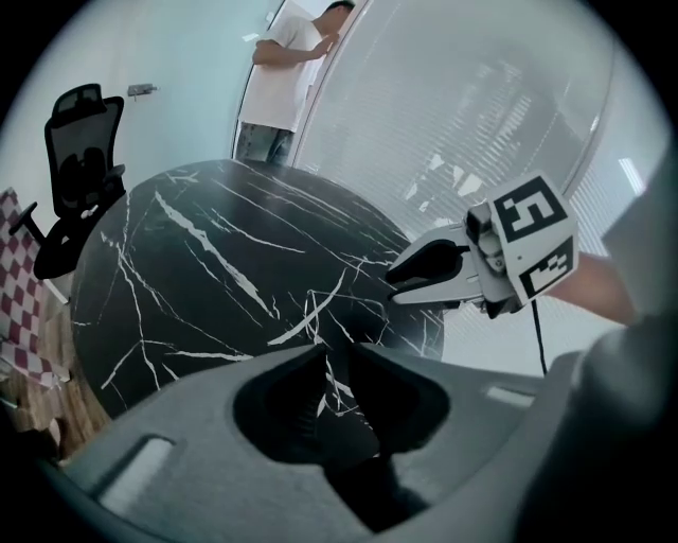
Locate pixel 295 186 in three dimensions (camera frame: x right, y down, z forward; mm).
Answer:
(-132, -248, 454)

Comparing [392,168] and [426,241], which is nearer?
[426,241]

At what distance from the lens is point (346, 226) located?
403 mm

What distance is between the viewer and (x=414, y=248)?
19.4cm

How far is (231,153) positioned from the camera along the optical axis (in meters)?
1.181

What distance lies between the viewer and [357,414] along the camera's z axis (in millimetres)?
137

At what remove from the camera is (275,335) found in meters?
0.166

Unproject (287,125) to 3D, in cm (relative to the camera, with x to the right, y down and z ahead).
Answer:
(-26.9, -75.7, 67.2)

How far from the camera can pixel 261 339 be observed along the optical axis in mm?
156

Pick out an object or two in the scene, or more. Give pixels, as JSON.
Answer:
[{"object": "black office chair", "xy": [74, 169]}]

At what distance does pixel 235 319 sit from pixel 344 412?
0.511 feet

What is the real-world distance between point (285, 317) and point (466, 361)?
90.9 cm

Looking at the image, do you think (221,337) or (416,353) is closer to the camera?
(221,337)

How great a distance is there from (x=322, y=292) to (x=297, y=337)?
0.259ft

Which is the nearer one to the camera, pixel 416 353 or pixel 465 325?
pixel 416 353

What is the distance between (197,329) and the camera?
0.131 metres

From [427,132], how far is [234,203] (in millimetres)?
658

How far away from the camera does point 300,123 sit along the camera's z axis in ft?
2.168
